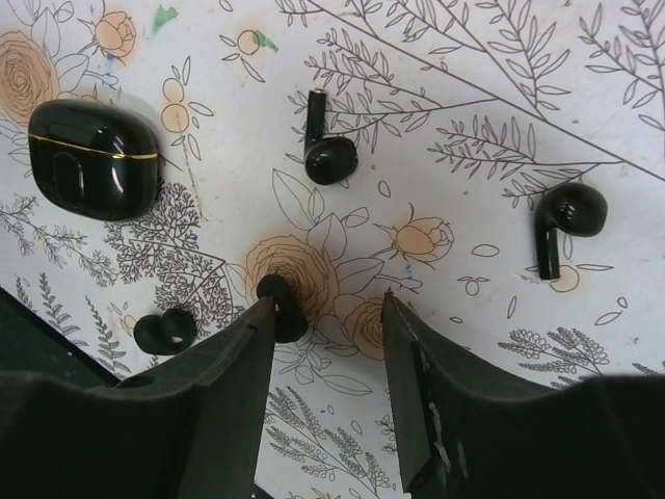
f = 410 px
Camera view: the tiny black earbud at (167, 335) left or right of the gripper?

left

